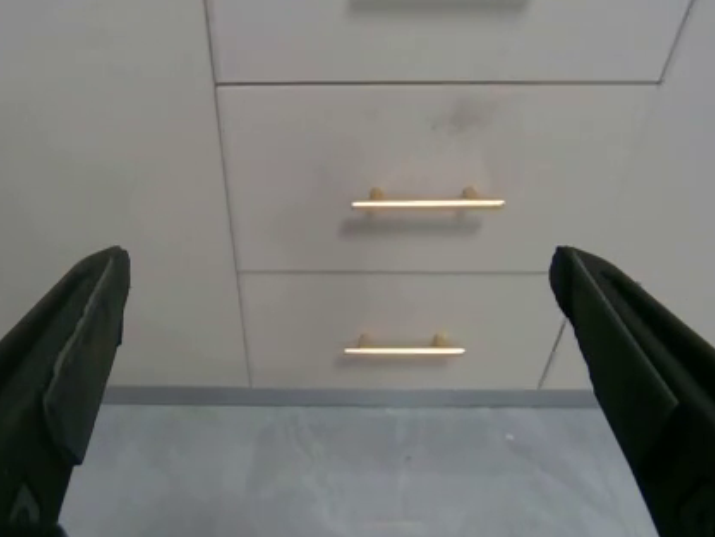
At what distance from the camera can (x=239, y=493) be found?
730 millimetres

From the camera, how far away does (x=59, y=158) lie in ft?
1.85

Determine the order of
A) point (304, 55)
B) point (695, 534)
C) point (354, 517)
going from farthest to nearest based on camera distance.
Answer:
1. point (354, 517)
2. point (304, 55)
3. point (695, 534)

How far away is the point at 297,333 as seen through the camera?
774 millimetres

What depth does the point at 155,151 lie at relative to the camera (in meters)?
0.57

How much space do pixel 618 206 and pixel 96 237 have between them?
605mm

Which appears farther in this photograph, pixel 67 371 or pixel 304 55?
pixel 304 55

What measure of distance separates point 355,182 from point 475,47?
0.18 meters

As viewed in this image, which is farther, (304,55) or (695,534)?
(304,55)

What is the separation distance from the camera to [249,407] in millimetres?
831

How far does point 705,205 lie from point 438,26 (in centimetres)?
39.1

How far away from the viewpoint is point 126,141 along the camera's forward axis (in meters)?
0.56

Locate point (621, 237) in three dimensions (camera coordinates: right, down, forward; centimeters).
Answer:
(31.2, -3.7, 70.0)

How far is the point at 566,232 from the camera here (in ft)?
2.26

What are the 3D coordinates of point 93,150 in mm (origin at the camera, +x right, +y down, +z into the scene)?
(-275, -124, 561)

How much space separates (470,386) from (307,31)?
23.23 inches

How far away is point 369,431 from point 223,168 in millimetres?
439

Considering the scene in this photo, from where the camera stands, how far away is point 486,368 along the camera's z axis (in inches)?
33.87

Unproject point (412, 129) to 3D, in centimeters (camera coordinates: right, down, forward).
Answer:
(5.4, -14.2, 58.2)

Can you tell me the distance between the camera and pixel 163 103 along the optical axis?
0.53m

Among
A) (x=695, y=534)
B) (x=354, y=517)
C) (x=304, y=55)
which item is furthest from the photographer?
(x=354, y=517)

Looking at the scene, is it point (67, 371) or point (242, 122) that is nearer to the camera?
point (67, 371)

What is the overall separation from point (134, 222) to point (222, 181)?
0.400 feet
